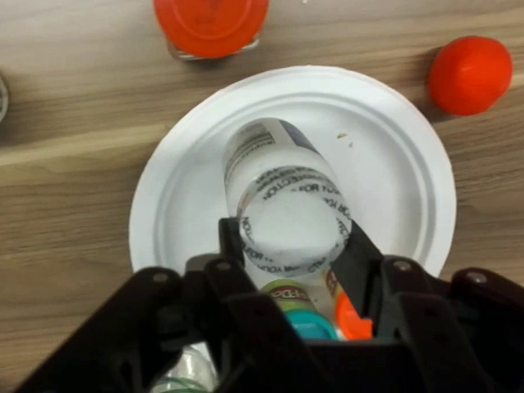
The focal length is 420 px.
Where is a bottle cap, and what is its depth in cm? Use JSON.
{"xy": [210, 8], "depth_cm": 15.7}
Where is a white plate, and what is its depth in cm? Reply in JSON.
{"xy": [387, 158], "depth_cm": 28.3}
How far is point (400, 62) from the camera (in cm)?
27.0
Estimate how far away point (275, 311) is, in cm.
9.7
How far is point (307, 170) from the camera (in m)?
0.148
